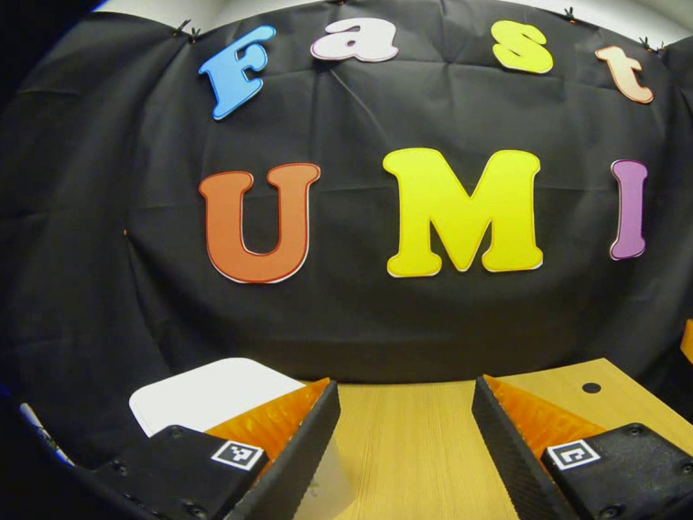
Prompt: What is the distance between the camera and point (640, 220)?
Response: 46.0 centimetres

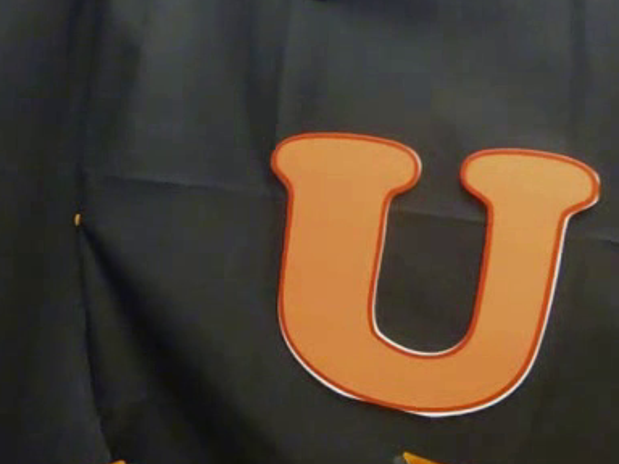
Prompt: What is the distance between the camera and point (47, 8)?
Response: 52.4 centimetres

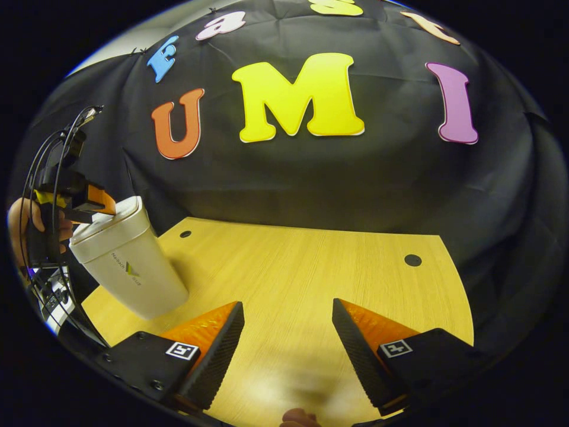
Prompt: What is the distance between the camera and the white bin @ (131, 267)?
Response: 27.8 centimetres

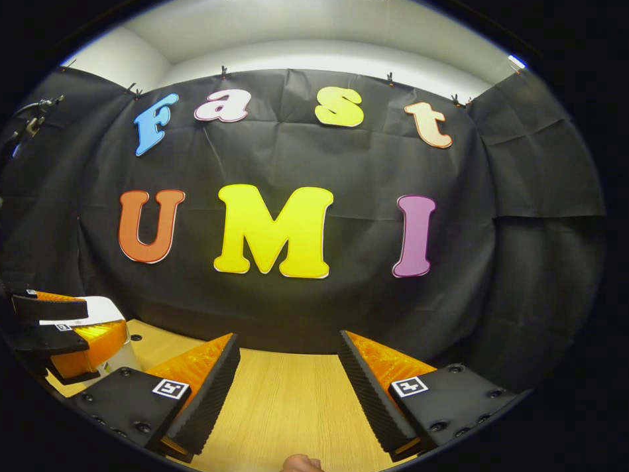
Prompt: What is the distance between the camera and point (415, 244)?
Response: 65.3 centimetres

